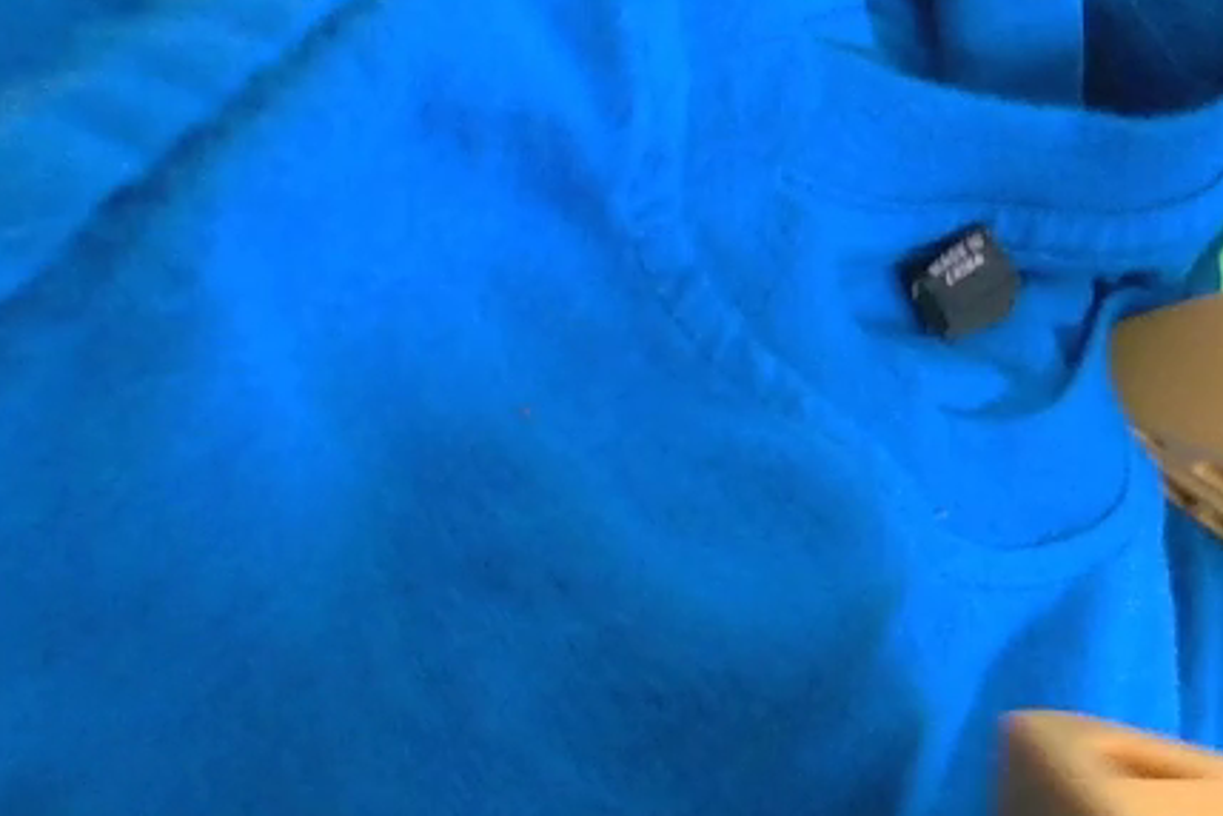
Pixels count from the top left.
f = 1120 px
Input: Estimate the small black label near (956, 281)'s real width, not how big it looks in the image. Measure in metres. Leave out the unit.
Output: 0.015
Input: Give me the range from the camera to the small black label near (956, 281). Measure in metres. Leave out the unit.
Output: 0.153
